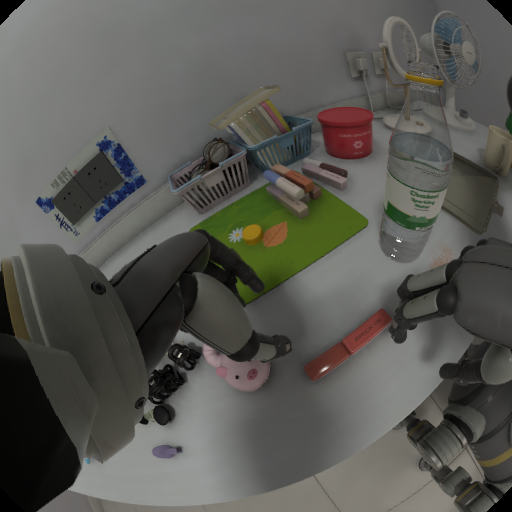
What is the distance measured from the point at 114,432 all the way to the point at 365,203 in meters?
0.347

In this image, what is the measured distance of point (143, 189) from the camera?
1.338 ft

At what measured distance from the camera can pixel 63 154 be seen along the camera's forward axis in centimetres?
26.0

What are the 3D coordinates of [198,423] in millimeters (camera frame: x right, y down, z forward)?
(-64, 188, 173)

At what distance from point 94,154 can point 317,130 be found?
0.551 meters

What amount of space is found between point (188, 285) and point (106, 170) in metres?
0.430

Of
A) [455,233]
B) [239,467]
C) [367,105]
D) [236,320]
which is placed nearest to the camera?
[236,320]

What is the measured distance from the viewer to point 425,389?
12.3 centimetres

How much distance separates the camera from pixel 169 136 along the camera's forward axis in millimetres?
362

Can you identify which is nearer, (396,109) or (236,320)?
(236,320)

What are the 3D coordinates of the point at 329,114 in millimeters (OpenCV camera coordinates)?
(154, -296, 346)

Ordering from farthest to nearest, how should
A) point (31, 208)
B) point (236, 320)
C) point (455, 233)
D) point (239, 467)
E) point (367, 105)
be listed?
point (367, 105) > point (31, 208) > point (455, 233) > point (239, 467) > point (236, 320)

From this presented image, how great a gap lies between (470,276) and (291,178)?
294 mm

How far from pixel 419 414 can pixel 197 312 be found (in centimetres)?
105.4

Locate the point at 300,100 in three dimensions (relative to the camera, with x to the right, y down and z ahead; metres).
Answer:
(0.114, -0.398, 0.419)

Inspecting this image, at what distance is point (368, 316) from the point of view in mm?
192

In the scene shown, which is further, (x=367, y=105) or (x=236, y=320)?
(x=367, y=105)

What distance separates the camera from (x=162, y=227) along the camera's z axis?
42.9 cm

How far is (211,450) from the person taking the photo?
0.491ft

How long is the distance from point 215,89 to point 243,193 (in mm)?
243

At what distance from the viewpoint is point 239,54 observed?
293 millimetres

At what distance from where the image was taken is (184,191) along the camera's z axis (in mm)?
344

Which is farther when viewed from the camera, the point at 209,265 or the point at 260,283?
the point at 260,283
